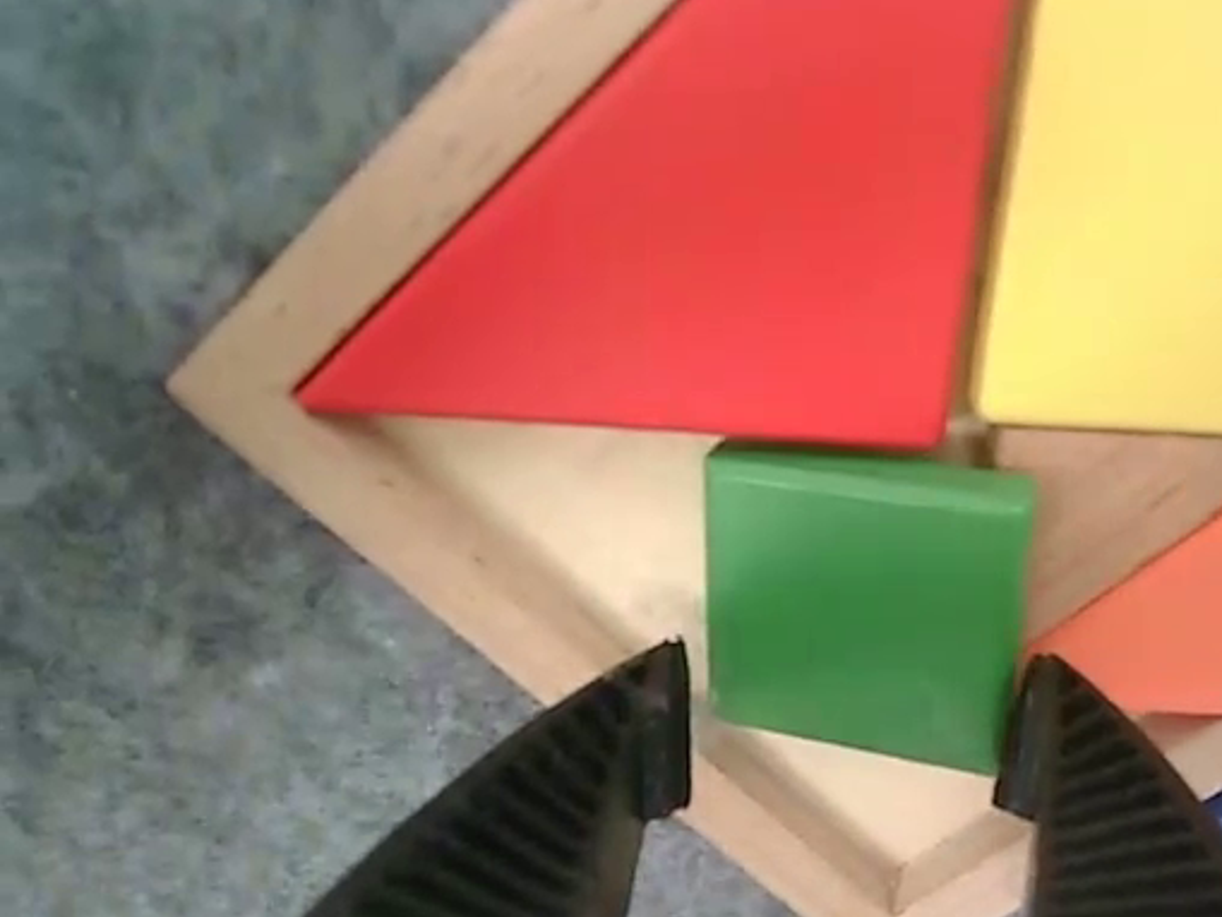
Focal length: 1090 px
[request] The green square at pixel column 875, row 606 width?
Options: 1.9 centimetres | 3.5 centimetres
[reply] 3.5 centimetres
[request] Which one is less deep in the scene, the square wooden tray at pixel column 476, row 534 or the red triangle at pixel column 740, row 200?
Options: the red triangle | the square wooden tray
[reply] the red triangle
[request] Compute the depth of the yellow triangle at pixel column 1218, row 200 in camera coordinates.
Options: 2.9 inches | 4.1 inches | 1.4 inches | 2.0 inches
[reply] 4.1 inches
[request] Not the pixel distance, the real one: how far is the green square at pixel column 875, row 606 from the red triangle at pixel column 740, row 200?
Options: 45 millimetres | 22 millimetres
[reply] 45 millimetres
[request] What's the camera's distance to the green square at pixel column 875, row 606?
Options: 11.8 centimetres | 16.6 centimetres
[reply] 11.8 centimetres
